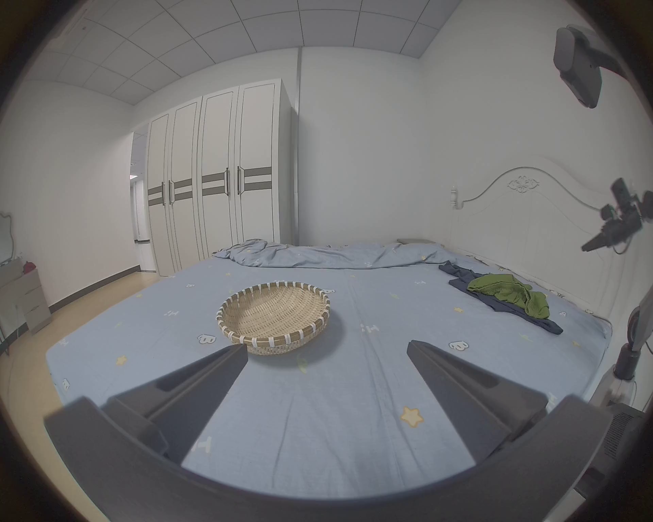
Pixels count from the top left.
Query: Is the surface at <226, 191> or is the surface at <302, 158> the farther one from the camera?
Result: surface at <302, 158>
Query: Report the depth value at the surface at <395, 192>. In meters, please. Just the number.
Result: 1.81
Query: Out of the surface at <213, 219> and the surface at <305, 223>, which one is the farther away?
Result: surface at <305, 223>
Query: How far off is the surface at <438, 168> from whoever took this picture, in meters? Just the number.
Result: 1.54
